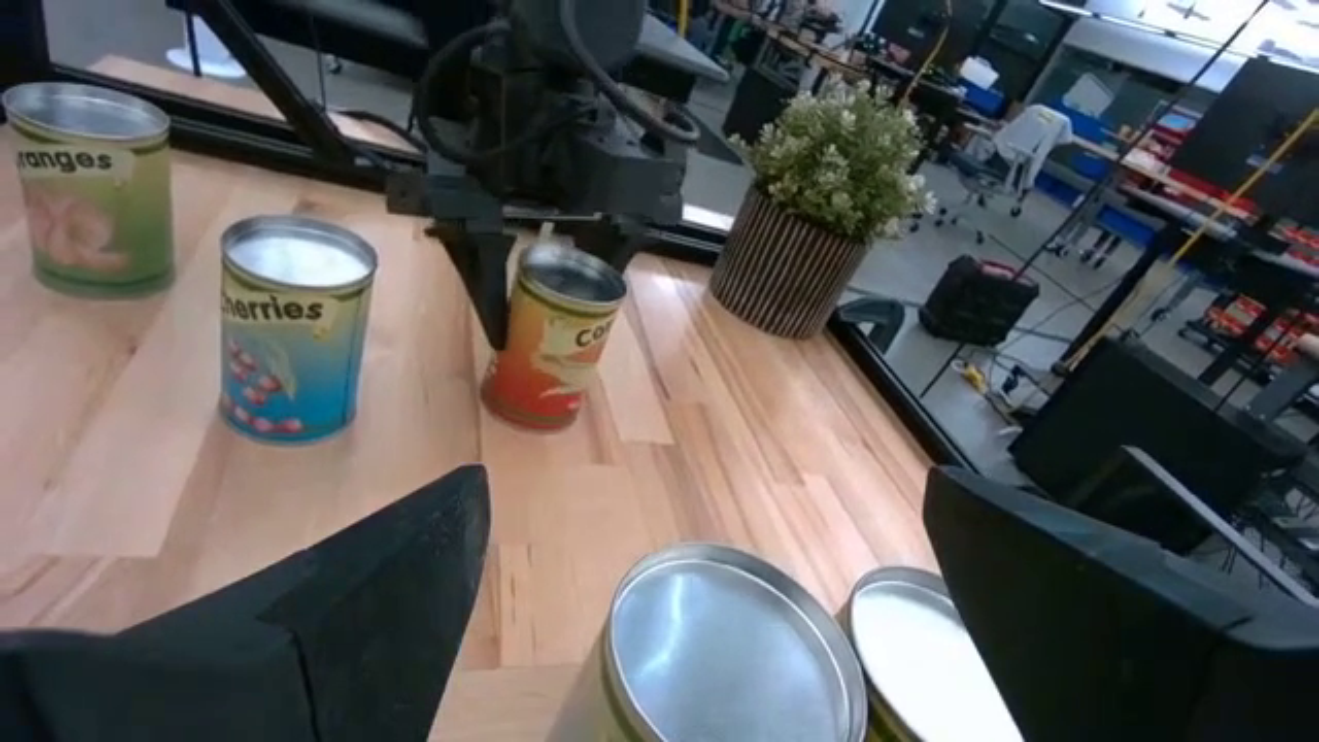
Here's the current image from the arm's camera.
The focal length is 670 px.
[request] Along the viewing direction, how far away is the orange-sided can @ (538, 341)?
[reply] about 393 millimeters
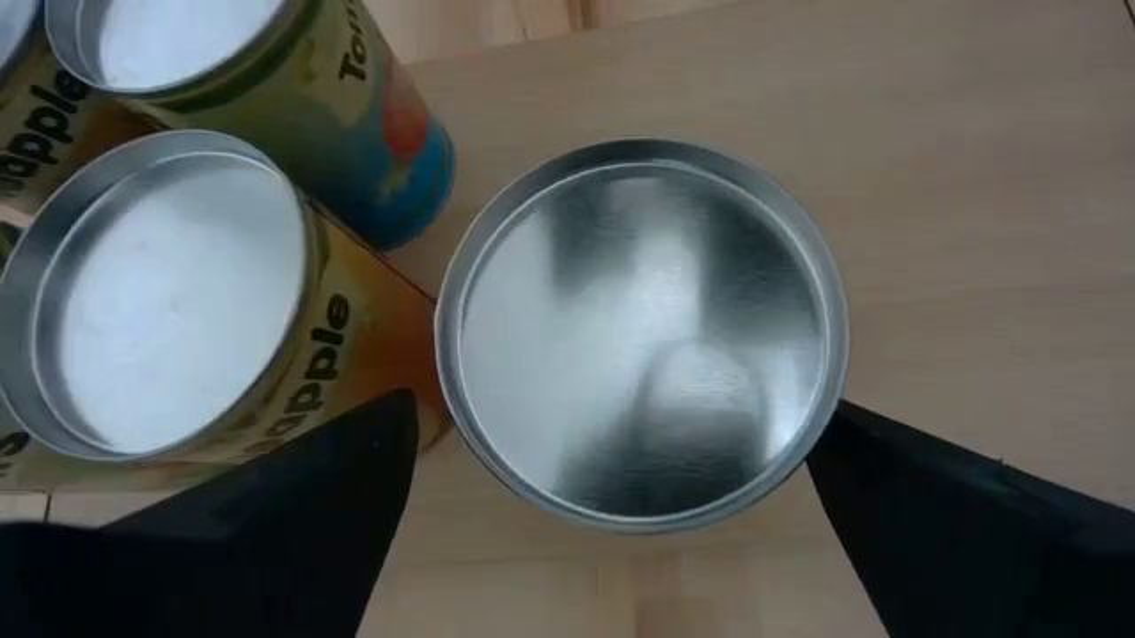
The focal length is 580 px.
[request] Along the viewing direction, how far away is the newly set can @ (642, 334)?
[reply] about 98 millimeters
